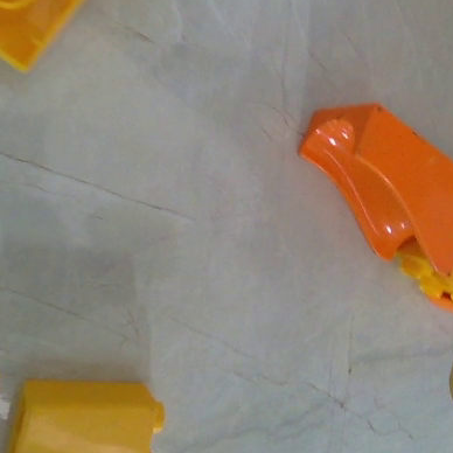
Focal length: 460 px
Query: Which way — right or left — should the gripper move to back off from the orange curved lego located at (404, 190)? Return JSON.
Result: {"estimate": "left"}
Query: Would the gripper fingertips undershoot the orange curved lego located at (404, 190) given a forward move of 0.05m? Return JSON.
Result: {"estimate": true}
